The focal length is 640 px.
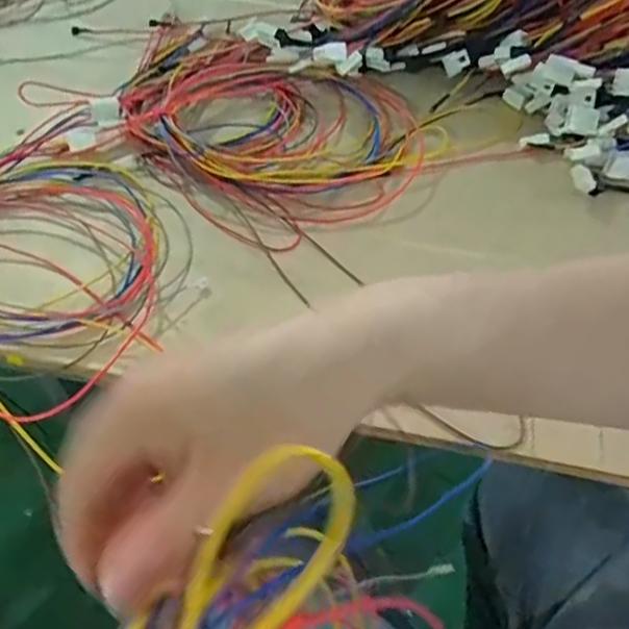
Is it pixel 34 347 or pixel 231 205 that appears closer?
pixel 34 347

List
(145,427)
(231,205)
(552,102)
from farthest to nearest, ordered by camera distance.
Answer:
(552,102) → (231,205) → (145,427)

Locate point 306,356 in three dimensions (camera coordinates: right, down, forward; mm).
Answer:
(-2, 13, 203)

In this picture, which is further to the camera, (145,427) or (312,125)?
(312,125)

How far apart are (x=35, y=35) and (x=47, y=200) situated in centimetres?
27.9

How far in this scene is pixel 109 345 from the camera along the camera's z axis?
454 mm

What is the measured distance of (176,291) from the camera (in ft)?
1.635

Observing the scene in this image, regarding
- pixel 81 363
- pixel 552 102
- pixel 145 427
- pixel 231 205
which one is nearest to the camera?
pixel 145 427

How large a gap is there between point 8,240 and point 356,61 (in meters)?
0.359

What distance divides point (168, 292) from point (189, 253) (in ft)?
0.134

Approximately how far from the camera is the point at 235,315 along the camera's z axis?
1.589ft

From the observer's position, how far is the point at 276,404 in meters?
0.202

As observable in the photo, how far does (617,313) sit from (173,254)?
0.362 meters

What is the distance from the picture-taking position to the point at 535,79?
60.7cm

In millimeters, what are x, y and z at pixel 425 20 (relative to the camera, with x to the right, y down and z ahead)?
(110, -291, 637)

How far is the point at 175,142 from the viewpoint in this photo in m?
0.573

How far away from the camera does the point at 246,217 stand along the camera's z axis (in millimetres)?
544

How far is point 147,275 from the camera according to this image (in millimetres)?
494

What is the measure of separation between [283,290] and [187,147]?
172 mm

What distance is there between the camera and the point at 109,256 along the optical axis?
0.513 metres

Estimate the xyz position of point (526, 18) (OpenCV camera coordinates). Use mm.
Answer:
(212, -296, 643)

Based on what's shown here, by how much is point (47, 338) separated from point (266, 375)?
316 millimetres

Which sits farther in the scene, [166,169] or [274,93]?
[274,93]
